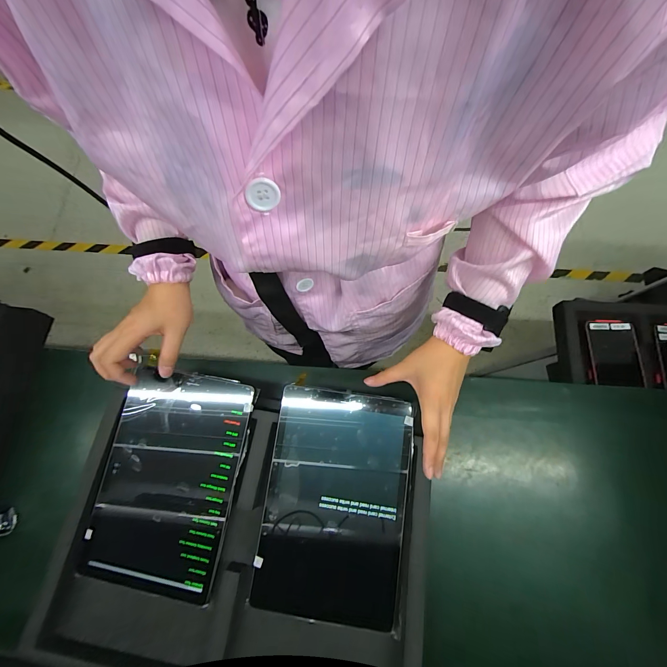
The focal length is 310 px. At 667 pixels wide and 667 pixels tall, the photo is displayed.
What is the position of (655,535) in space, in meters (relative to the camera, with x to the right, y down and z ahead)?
(0.439, 0.276, 0.418)

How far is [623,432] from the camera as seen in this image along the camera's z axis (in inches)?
17.84

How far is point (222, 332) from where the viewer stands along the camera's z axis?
1.280 m

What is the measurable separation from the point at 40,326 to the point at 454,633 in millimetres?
768

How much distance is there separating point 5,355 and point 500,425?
74.4 centimetres

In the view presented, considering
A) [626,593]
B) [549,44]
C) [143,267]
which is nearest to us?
[549,44]

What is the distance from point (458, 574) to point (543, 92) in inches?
20.54

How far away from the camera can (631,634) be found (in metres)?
0.396

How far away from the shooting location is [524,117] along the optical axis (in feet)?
0.480

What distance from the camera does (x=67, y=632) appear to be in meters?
0.344

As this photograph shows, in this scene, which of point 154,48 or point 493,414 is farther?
point 493,414

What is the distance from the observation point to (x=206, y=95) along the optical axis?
143 millimetres

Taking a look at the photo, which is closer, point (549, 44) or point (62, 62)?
point (549, 44)

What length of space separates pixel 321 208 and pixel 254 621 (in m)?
0.436

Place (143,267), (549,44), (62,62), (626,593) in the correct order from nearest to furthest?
1. (549,44)
2. (62,62)
3. (143,267)
4. (626,593)

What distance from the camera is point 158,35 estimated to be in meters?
0.128

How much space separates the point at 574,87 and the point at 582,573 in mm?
573

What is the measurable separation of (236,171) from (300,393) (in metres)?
0.282

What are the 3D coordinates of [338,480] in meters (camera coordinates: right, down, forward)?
(0.006, 0.178, 0.372)

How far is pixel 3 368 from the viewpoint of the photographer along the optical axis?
17.86 inches

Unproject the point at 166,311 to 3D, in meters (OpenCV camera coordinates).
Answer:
(-0.197, -0.027, 0.363)

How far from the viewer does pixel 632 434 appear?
1.487 feet

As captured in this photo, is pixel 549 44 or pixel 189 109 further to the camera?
pixel 189 109
